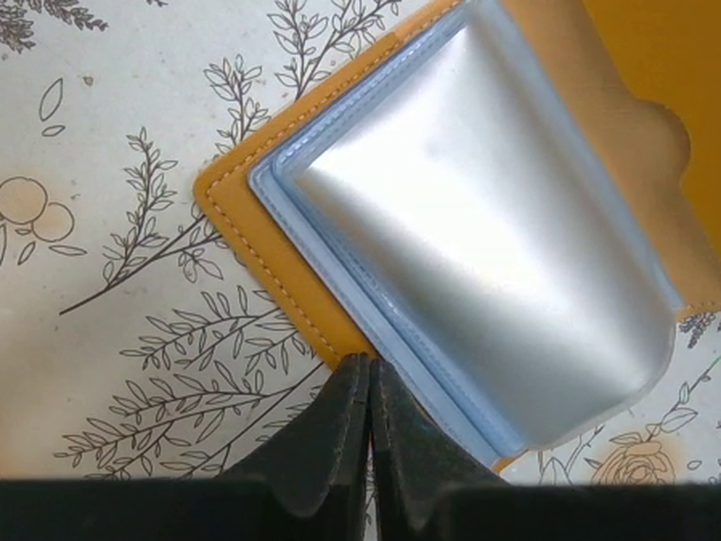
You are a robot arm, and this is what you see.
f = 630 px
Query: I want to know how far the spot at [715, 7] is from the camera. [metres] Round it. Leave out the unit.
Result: 0.12
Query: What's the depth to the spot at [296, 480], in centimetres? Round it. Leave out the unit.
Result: 8
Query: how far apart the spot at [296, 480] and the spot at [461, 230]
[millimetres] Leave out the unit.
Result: 77
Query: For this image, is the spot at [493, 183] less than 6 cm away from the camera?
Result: no
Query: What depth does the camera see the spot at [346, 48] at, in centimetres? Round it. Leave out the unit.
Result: 14
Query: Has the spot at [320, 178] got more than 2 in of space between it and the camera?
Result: yes
